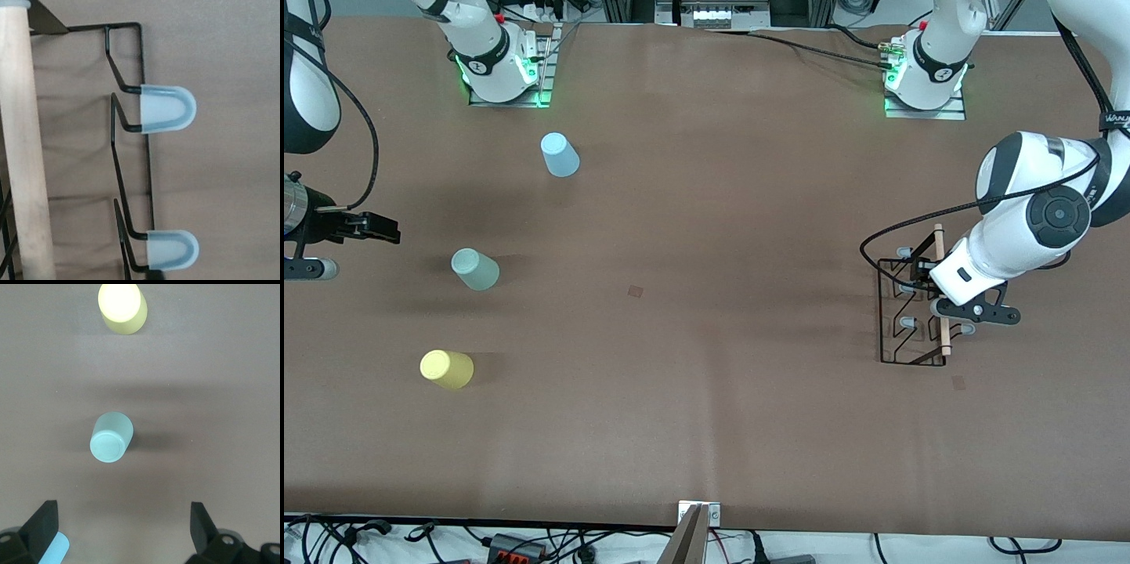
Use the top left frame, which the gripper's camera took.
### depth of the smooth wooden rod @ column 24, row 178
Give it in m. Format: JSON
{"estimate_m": 0.137}

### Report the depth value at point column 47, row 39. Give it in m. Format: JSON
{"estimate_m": 0.295}

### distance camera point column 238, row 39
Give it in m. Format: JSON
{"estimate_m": 0.311}

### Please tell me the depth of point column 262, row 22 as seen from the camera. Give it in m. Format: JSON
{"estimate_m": 0.310}

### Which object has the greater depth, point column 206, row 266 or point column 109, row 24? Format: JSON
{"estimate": "point column 206, row 266"}

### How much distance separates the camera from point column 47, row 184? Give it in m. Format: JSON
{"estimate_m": 0.319}

